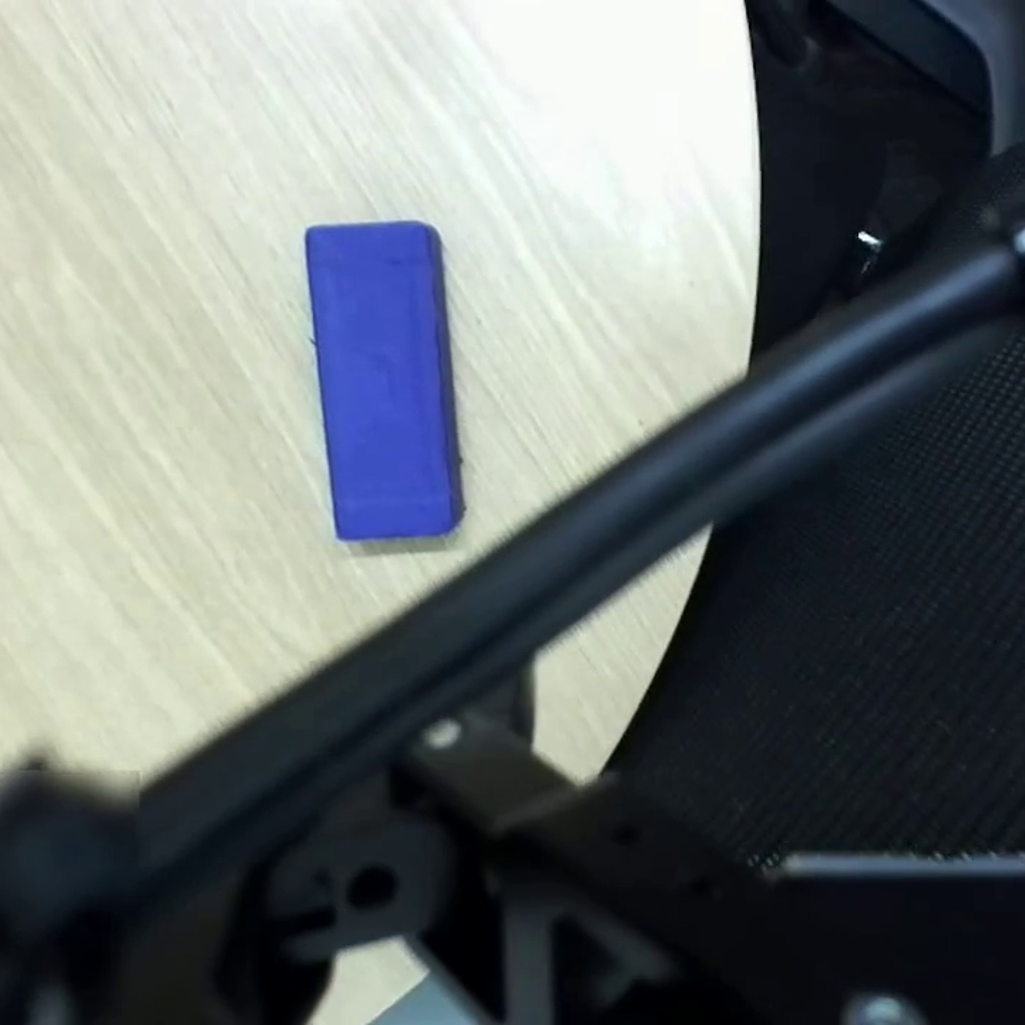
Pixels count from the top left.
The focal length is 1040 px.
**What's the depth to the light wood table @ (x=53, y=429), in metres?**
0.438 metres.

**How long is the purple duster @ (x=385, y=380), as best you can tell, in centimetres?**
12.5 centimetres.

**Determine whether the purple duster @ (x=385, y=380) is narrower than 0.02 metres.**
No.

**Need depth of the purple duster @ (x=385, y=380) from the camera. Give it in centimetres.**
41.5 centimetres.

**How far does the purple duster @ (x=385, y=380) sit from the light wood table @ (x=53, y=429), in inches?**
5.8 inches.

